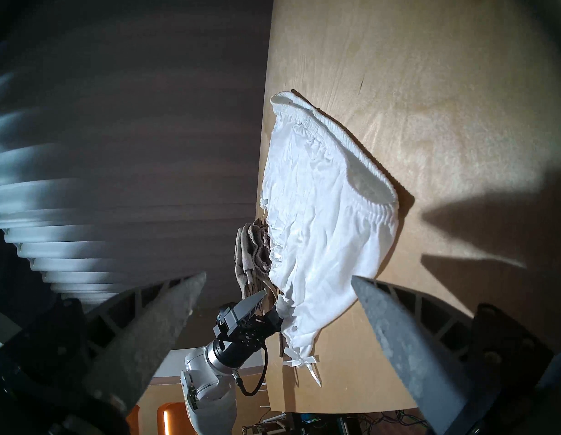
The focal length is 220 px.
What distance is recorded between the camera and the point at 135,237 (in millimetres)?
1523

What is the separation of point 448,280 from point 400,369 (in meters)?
0.059

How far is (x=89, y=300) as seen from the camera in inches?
81.46

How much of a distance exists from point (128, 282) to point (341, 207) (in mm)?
2376

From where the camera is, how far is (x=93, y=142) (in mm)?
973

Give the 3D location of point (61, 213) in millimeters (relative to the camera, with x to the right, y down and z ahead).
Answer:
(-1459, -22, 1236)

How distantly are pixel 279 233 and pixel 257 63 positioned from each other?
2.735 feet

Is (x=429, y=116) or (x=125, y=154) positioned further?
(x=125, y=154)

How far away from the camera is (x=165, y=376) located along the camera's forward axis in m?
1.442

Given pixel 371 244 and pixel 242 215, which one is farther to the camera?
pixel 242 215

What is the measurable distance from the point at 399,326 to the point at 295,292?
257mm

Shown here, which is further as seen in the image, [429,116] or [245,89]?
[245,89]

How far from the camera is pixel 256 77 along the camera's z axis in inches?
36.67

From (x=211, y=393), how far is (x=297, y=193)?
395 mm

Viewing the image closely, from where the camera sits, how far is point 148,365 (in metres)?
0.065

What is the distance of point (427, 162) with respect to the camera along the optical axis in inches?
4.46

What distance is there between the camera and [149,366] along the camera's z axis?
6.5 cm

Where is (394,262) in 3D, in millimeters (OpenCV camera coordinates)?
(76, 30, 144)

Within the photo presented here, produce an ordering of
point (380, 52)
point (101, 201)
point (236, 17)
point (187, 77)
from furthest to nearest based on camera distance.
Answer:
point (101, 201) > point (187, 77) > point (236, 17) > point (380, 52)

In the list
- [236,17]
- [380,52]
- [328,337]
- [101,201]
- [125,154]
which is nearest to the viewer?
[380,52]

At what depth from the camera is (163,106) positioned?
3.072 feet

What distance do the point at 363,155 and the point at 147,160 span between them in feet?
4.098

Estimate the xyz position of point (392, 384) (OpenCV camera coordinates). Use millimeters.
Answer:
(83, 123, 143)
